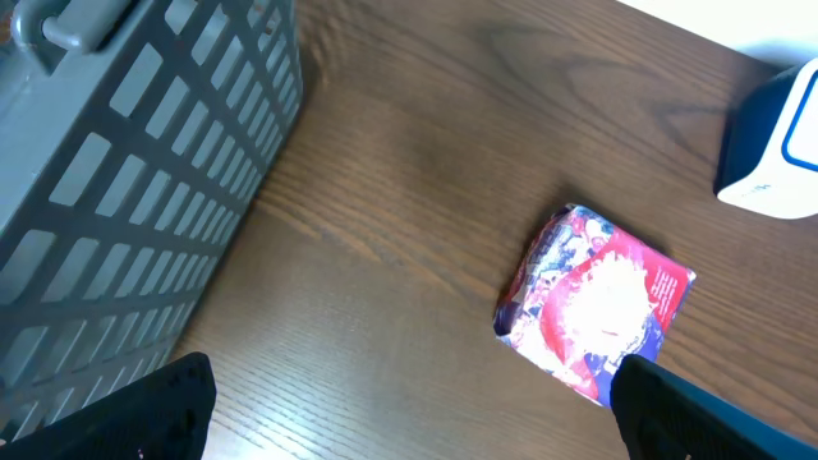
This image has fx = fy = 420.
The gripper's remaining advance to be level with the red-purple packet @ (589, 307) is 0.19 m.
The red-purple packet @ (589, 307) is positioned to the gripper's right.
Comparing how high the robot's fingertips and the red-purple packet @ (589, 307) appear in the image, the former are lower.
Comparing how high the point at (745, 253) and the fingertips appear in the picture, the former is higher.
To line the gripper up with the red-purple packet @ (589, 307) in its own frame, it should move 0.14 m to the right and 0.12 m down.
